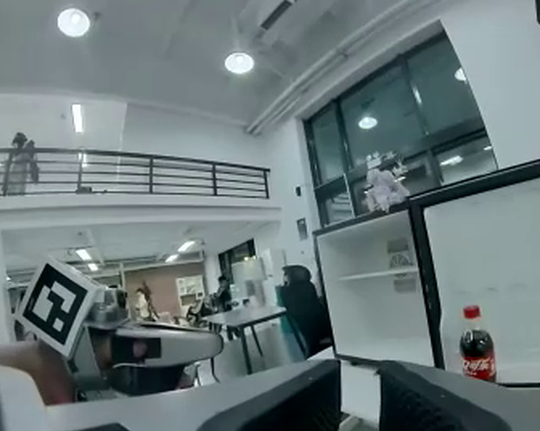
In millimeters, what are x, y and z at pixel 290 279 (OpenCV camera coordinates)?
(139, 481, 1836)

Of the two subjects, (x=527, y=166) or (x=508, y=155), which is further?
(x=508, y=155)

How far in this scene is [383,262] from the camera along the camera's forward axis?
32.49 inches

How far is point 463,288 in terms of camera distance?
379 mm

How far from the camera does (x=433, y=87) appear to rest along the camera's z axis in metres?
3.096

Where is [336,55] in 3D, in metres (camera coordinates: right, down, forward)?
(1.026, -3.007, 4.085)

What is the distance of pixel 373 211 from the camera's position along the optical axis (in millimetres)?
637

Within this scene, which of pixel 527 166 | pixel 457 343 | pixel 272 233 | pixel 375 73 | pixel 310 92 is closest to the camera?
pixel 527 166

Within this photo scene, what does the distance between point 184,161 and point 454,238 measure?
5.305m

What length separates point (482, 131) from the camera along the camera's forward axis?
7.990ft

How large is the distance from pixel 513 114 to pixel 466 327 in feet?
10.865

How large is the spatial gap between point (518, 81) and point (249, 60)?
14.410 ft

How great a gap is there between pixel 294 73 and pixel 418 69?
8.185 feet

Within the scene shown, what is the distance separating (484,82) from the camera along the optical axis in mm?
2195

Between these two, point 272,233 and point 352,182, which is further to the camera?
point 272,233

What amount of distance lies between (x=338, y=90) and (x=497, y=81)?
302.9 cm

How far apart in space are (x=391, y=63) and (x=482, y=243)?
4.776 meters

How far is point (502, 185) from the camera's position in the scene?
0.325 meters

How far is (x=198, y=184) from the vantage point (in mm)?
5247

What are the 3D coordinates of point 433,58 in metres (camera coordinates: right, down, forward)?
(2.411, -2.723, 3.075)

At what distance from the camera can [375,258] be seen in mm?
858

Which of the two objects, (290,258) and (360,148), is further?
(290,258)

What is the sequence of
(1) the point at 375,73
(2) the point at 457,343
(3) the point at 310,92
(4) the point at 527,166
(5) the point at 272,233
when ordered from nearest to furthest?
1. (4) the point at 527,166
2. (2) the point at 457,343
3. (1) the point at 375,73
4. (3) the point at 310,92
5. (5) the point at 272,233
